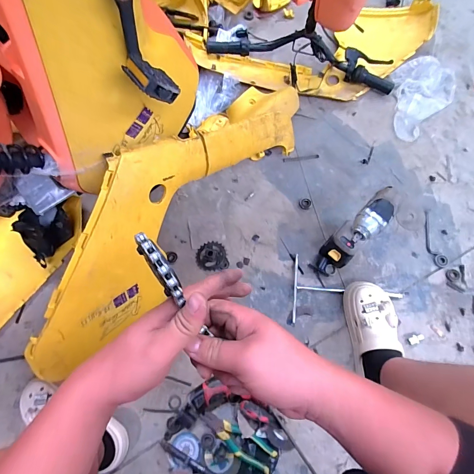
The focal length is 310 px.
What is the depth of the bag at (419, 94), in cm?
105.2
